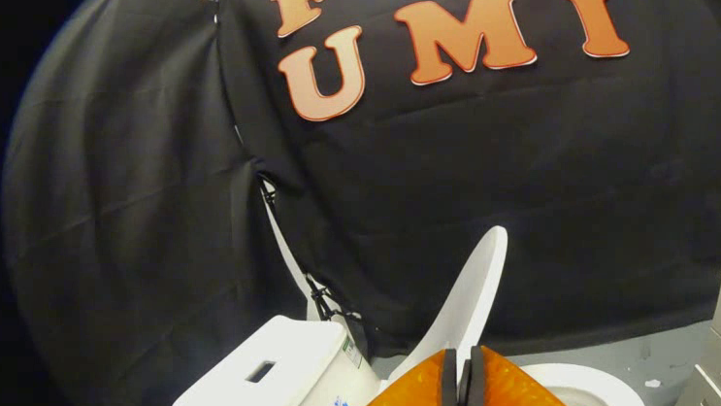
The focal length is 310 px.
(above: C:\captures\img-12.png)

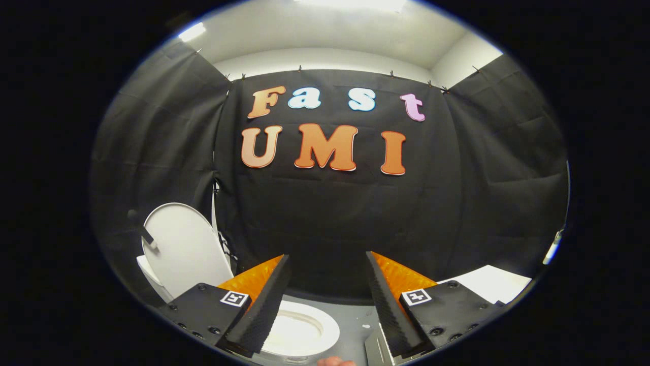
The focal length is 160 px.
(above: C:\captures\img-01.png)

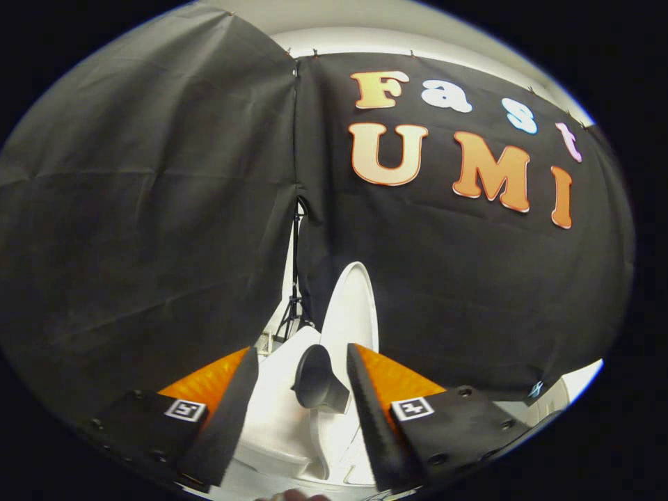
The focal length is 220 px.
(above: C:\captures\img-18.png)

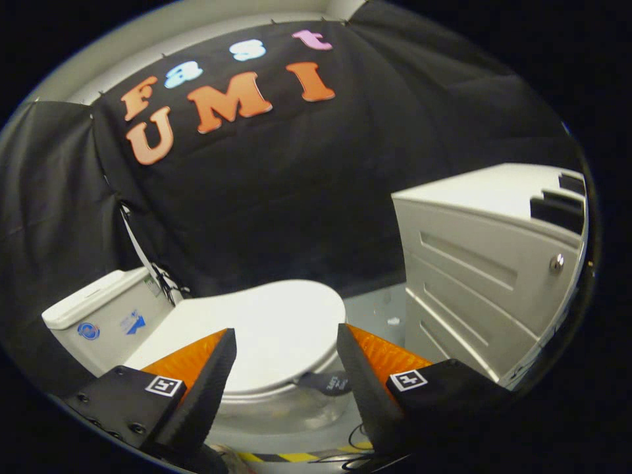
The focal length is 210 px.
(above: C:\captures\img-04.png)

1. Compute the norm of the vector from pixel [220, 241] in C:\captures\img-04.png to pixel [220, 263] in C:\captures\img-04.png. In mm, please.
A straight line from pixel [220, 241] in C:\captures\img-04.png to pixel [220, 263] in C:\captures\img-04.png would be 184 mm long.
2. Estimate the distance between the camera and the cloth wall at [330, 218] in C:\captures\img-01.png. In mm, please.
Along the camera's viewing axis, the cloth wall at [330, 218] in C:\captures\img-01.png is 1017 mm out.
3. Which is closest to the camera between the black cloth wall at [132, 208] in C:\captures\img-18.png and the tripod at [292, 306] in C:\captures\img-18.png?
For the black cloth wall at [132, 208] in C:\captures\img-18.png versus the tripod at [292, 306] in C:\captures\img-18.png, closer to the camera is the black cloth wall.
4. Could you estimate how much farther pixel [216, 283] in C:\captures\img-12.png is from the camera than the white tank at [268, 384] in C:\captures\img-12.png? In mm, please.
The extra depth of pixel [216, 283] in C:\captures\img-12.png over the white tank at [268, 384] in C:\captures\img-12.png is 576 mm.
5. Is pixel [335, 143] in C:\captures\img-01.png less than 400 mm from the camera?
No.
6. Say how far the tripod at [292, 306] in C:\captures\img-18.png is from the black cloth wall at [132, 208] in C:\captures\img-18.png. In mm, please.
Straight-line distance, the tripod at [292, 306] in C:\captures\img-18.png to the black cloth wall at [132, 208] in C:\captures\img-18.png: 1146 mm.
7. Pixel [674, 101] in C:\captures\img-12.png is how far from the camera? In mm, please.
The camera is separated from pixel [674, 101] in C:\captures\img-12.png by 565 mm.
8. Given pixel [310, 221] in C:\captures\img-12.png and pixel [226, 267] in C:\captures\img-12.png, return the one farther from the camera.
Of pixel [310, 221] in C:\captures\img-12.png and pixel [226, 267] in C:\captures\img-12.png, the one sitting further away is pixel [310, 221] in C:\captures\img-12.png.
